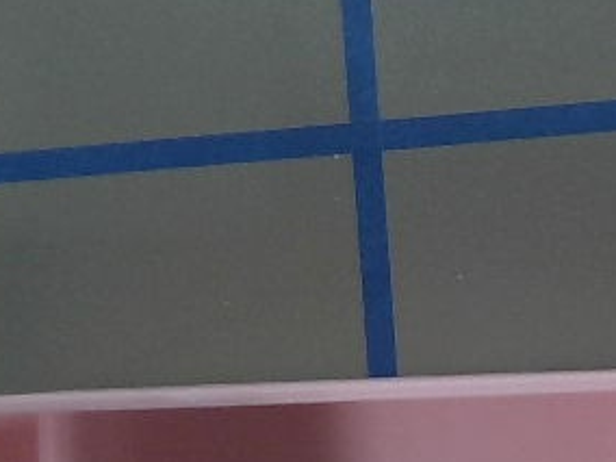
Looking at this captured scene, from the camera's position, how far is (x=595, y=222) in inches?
12.89

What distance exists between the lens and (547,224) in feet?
1.084

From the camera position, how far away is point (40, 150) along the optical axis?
1.195 ft

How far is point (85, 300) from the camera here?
1.180 ft

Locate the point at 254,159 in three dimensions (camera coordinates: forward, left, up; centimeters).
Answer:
(35.0, 1.7, 2.4)

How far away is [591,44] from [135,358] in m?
0.188

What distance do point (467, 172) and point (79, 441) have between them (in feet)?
0.531

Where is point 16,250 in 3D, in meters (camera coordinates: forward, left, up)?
(0.365, 0.099, -0.007)

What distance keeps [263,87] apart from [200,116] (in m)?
0.024

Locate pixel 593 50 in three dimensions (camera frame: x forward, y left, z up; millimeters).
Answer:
(329, -94, 60)

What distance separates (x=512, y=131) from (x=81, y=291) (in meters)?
0.158

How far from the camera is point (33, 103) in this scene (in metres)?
0.365

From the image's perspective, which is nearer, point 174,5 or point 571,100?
point 571,100

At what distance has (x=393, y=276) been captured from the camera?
34.0cm

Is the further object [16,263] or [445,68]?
[16,263]

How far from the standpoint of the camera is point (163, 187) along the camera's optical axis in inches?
14.01

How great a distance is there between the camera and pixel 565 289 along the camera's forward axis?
32.8cm

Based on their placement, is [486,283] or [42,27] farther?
[42,27]

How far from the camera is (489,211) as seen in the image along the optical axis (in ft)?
1.097

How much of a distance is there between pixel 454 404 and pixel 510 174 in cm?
8.0

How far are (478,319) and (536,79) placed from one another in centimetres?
8.3
